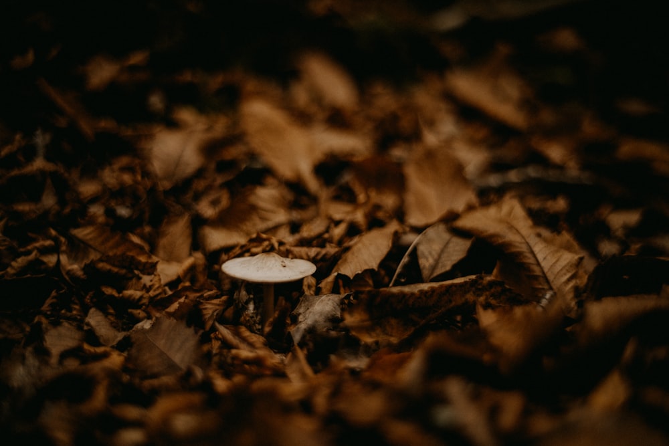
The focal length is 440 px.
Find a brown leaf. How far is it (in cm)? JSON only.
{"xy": [419, 305], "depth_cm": 20.3}
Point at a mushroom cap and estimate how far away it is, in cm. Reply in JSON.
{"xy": [267, 269], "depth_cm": 21.2}
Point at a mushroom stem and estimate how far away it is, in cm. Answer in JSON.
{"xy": [267, 302], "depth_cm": 22.1}
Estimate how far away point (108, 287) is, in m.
0.237
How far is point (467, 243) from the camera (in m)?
0.235
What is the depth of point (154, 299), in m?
0.231
